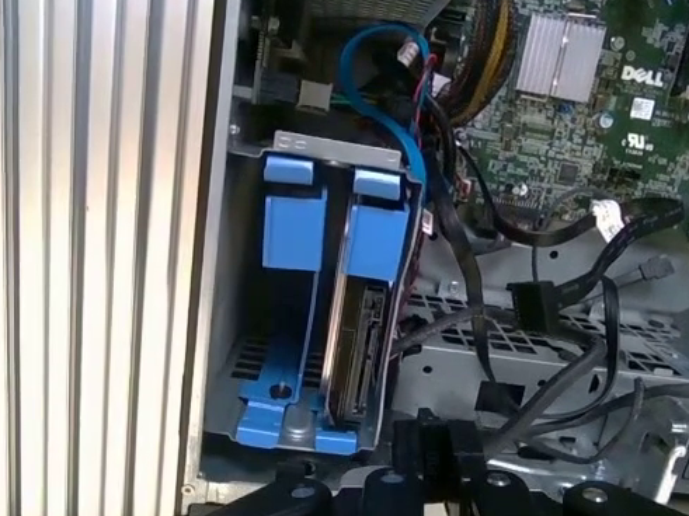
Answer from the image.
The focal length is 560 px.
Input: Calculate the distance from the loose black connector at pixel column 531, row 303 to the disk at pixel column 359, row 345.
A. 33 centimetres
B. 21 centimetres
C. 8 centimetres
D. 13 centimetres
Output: C
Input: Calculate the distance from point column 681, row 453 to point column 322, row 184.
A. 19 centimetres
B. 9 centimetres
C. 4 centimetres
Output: A
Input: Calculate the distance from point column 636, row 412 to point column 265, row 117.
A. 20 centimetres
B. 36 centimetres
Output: A
